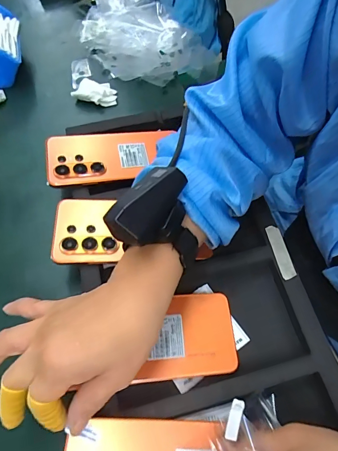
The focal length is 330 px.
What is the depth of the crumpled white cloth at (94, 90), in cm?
51.3
